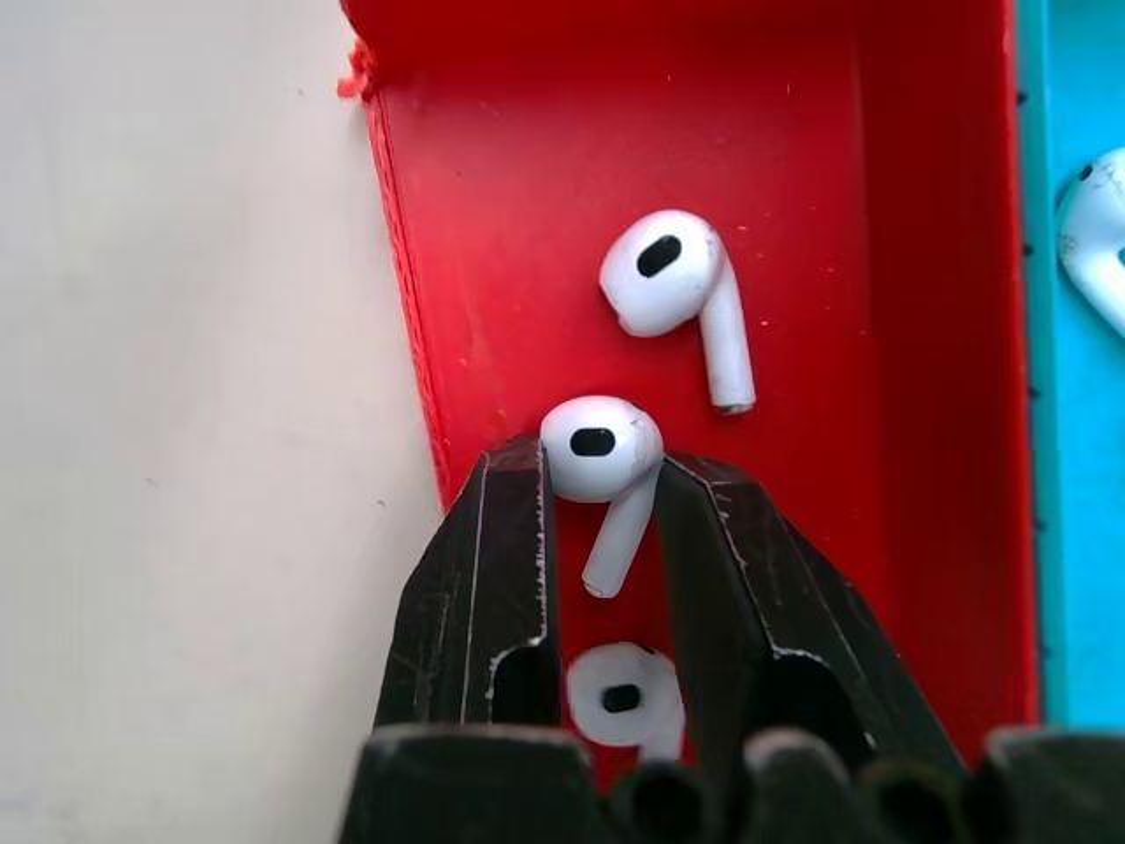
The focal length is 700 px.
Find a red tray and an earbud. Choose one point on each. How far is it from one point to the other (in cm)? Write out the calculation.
Red tray: pixel (837, 132), depth ≈ 10.0 cm
Earbud: pixel (665, 271), depth ≈ 9.2 cm
Offset in the image plane ≈ 3.4 cm
Depth offset = 10.0 − 9.2 = 0.8 cm
Distance = √(offset in the image plane² + depth offset²) = √(3.4² + 0.8²) = 3.5 cm
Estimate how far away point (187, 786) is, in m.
0.12
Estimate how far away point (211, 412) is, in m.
0.11
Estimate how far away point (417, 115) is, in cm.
10.0
